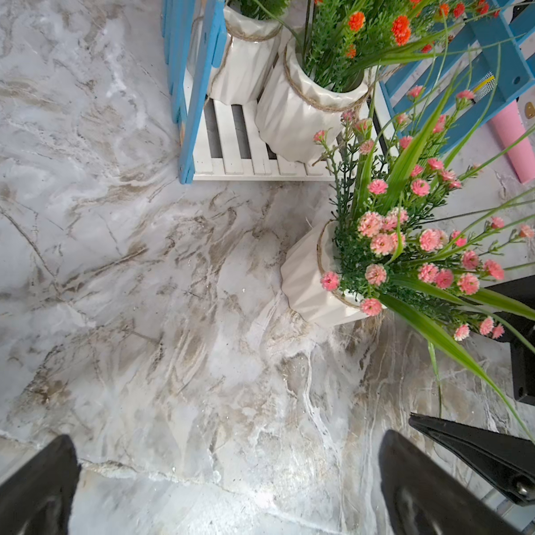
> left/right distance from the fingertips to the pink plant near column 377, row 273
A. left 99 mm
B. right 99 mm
B. right 99 mm
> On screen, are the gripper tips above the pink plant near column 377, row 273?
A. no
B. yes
A. no
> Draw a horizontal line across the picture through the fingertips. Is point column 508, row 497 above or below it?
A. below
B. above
A. below
